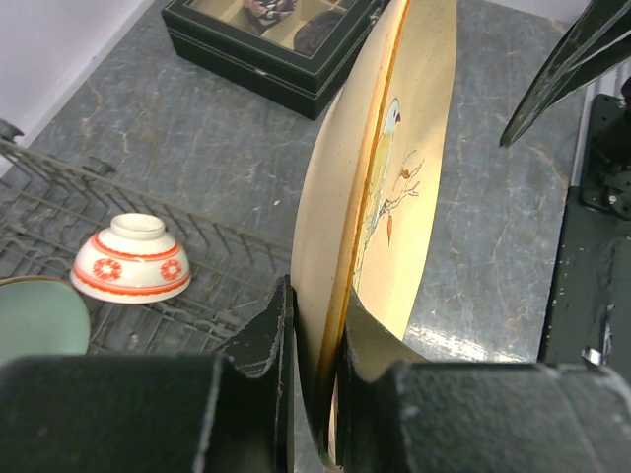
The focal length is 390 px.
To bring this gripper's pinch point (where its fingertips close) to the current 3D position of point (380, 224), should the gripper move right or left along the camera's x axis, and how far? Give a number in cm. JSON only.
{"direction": "right", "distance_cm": 3.4}

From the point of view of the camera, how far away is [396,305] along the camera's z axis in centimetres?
23.9

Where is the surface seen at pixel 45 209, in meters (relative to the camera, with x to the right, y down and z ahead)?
(-0.350, -0.036, 0.486)

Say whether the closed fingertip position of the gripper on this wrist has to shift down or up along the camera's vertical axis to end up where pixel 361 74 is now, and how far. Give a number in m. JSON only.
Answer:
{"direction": "up", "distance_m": 0.063}

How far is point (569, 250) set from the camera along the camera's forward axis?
481 millimetres

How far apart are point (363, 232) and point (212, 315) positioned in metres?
0.300

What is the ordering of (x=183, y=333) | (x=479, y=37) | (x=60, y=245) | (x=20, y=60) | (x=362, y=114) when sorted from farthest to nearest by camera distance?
(x=479, y=37) > (x=20, y=60) > (x=60, y=245) > (x=183, y=333) > (x=362, y=114)

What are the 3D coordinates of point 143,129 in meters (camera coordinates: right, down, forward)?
(-0.249, -0.152, 0.538)

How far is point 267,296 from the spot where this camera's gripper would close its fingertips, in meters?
0.312

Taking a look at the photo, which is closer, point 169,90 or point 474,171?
point 474,171

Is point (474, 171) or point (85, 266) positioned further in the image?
point (474, 171)

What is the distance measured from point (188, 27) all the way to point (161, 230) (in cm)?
31.0

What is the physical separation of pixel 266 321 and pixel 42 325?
1.159ft

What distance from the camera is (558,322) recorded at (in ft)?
1.463

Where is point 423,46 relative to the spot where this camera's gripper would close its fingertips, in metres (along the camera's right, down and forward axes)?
(0.048, -0.105, 0.025)

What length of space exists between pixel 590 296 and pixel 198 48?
609 mm

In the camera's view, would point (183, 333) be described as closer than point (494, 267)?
Yes

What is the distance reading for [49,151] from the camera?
20.49 inches

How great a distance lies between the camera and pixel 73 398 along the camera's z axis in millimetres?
32

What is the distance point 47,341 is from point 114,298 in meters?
0.084

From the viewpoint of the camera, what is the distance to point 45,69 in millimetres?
540

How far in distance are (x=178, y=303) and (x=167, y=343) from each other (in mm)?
46

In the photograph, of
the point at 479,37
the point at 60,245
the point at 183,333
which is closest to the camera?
the point at 183,333

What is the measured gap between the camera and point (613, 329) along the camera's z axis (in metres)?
0.441

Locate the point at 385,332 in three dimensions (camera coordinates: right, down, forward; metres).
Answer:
(0.015, 0.022, 0.091)

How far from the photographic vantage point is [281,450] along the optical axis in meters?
0.074

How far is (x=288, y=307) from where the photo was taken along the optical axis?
10.9cm
